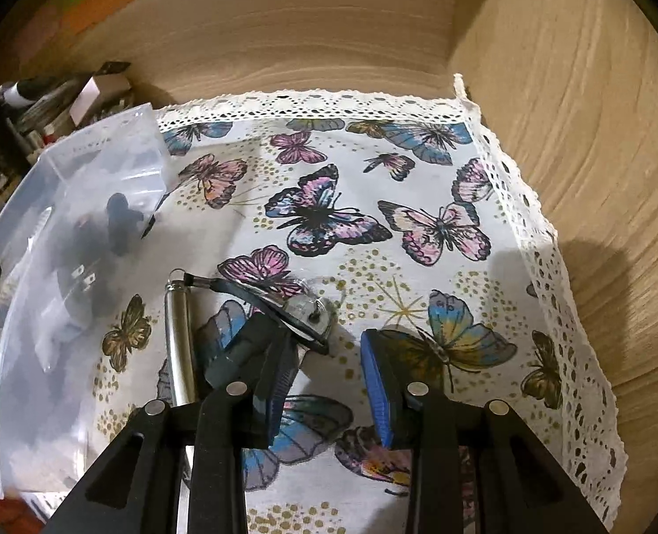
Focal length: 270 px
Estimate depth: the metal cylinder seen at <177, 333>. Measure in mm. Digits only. 116
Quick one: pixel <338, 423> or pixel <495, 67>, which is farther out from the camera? pixel <495, 67>
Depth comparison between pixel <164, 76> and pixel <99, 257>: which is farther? pixel <164, 76>
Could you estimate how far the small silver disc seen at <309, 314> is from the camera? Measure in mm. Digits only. 130
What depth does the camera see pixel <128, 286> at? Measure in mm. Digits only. 139
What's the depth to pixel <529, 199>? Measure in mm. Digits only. 128
